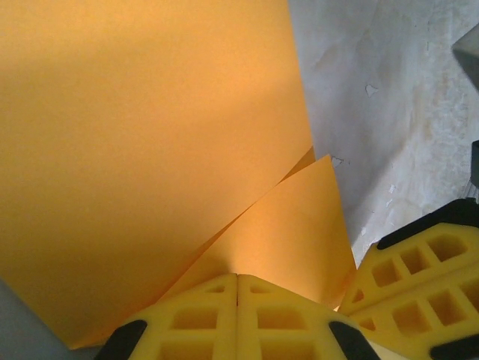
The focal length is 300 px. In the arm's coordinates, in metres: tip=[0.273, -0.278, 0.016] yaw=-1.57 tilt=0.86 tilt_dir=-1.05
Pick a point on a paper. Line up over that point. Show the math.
Paper: pixel (153, 115)
Spot straight below the gripper: (228, 286)
Offset right in the picture ≈ -0.027 m
Offset up in the picture ≈ 0.052 m
Picture right, in the arm's axes = (cos(yaw), sin(yaw)) = (cos(-1.57), sin(-1.57)) = (0.001, -1.000)
Picture up, in the arm's axes = (-sin(yaw), cos(yaw)) = (1.000, 0.001)
Move = offset right × picture right + offset up × picture up = -0.027 × (0.001, -1.000) + 0.052 × (1.000, 0.001) = (0.052, 0.027) m
New position = tip + move = (0.273, -0.278) + (0.052, 0.027) = (0.325, -0.251) m
Length of the move = √(0.052² + 0.027²) = 0.059 m
Lined up already (within 0.02 m)? 0.059 ≥ 0.02, so no
